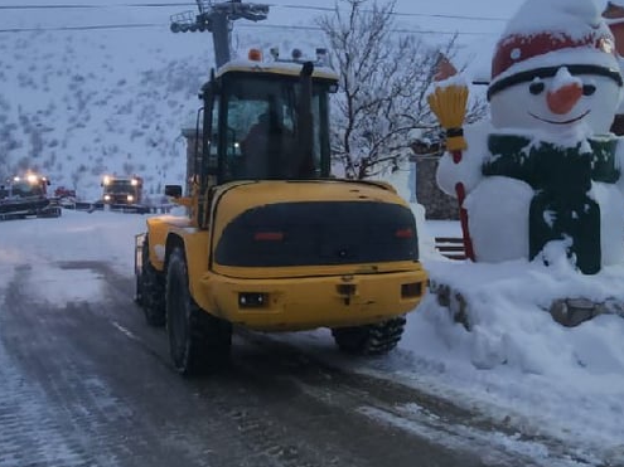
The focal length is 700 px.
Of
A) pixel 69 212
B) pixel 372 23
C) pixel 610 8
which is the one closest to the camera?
pixel 372 23

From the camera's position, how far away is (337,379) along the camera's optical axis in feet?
18.9

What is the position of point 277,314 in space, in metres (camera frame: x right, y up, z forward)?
(-0.25, -0.58, 5.12)

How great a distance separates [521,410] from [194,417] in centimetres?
220

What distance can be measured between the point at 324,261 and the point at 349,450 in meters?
1.58

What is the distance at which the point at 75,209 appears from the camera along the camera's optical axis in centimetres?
4625

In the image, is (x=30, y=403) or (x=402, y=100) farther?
(x=402, y=100)

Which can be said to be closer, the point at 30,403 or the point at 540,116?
the point at 30,403

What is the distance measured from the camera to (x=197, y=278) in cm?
559

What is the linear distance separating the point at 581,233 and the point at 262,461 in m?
4.52

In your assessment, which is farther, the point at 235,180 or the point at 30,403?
the point at 235,180

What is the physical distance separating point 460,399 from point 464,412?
0.90ft

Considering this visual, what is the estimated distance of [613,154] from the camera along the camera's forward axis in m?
7.47

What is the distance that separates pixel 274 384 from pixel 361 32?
1464 cm

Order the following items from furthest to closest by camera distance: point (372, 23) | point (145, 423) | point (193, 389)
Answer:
point (372, 23) > point (193, 389) > point (145, 423)

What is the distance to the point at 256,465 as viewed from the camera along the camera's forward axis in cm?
395

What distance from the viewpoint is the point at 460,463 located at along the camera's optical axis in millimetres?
3874

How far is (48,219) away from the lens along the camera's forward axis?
3102cm

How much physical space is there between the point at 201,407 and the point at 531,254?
12.6 ft

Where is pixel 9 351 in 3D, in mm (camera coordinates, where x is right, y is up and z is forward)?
(-2983, -1163, 7011)

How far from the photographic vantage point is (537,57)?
7.47 metres

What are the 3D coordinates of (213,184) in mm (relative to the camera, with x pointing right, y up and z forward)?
(-901, 456, 6461)

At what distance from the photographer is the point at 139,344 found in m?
7.34
